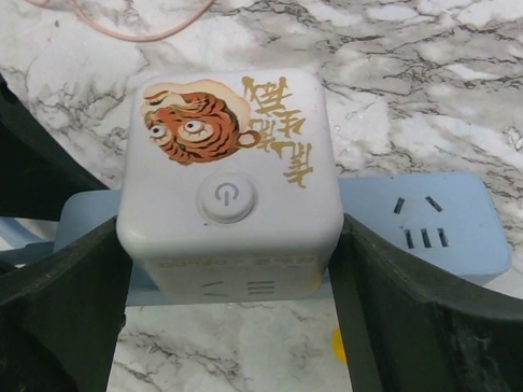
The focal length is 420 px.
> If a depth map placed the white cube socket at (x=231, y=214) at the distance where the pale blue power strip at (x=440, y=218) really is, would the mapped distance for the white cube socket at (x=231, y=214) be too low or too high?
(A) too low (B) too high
(B) too high
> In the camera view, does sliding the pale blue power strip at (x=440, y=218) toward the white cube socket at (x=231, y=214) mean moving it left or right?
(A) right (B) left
(B) left
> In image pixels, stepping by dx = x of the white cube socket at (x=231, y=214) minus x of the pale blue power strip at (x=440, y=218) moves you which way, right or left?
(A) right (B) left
(B) left
